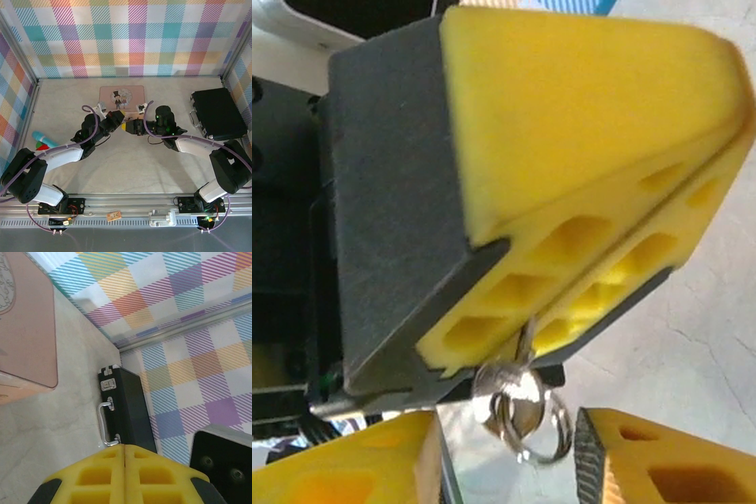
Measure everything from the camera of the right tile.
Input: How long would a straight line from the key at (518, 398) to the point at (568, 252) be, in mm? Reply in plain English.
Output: It comes to 30 millimetres.
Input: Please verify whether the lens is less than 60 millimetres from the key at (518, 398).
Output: no
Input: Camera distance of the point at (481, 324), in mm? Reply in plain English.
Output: 84 millimetres, roughly.
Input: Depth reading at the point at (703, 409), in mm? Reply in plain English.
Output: Its depth is about 290 millimetres.
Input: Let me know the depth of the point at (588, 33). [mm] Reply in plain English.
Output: It's 69 millimetres away.
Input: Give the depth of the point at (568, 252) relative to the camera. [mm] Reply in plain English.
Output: 77 millimetres from the camera.
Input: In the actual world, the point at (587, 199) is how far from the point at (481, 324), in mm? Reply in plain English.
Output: Looks like 29 millimetres.
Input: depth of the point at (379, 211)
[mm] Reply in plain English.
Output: 78 millimetres, roughly.
